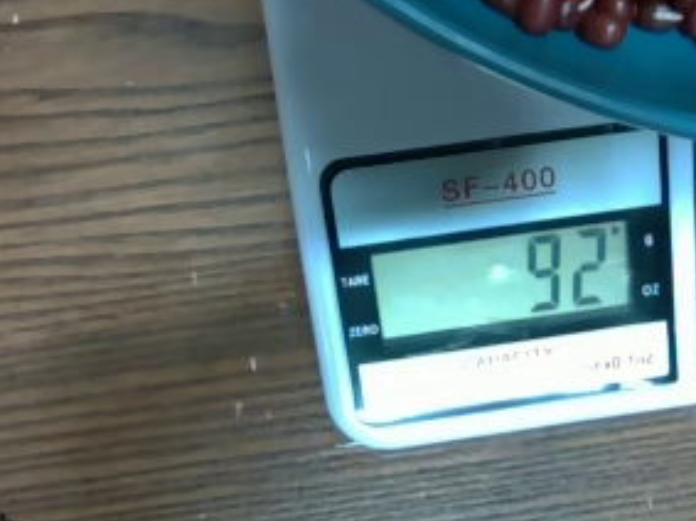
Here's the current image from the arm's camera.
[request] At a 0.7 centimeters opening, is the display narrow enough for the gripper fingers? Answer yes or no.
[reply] No
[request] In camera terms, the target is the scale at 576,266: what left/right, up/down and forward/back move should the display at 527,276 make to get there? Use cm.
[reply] 1.0 centimeters to the right, 0.2 centimeters up, 0.0 centimeters forward
